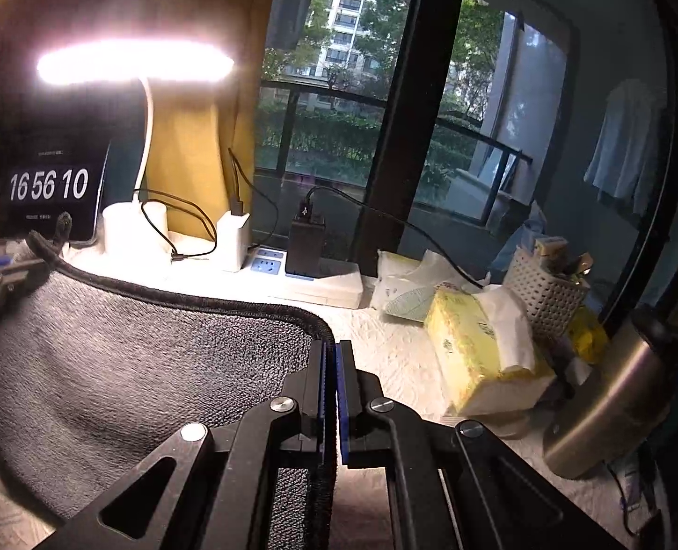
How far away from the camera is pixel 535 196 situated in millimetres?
1664

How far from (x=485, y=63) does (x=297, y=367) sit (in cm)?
299.4

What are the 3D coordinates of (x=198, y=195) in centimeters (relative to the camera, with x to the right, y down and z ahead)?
(-17.7, -10.0, 32.3)

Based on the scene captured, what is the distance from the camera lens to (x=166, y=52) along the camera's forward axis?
0.401 ft

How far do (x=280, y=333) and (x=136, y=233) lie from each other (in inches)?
10.67

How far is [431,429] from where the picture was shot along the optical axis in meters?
0.07

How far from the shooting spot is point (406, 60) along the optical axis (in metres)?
0.33

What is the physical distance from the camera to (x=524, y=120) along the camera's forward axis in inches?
67.09

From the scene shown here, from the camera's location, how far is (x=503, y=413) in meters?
0.21

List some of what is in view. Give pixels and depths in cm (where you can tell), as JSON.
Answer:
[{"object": "steel flask", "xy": [614, 396]}, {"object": "small white basket", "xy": [549, 289], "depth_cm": 27.7}, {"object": "yellow tissue pack", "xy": [483, 345], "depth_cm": 20.8}]

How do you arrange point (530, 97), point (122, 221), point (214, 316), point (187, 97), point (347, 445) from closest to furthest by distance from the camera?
1. point (347, 445)
2. point (214, 316)
3. point (187, 97)
4. point (122, 221)
5. point (530, 97)

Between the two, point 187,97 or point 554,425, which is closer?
point 554,425

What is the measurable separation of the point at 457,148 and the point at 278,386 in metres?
2.58

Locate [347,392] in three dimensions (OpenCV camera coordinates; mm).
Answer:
(3, 36, 84)

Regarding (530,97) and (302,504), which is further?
(530,97)

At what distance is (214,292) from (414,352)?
0.753 feet

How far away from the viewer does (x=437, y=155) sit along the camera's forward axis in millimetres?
2259

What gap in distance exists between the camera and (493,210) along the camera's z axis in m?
1.90
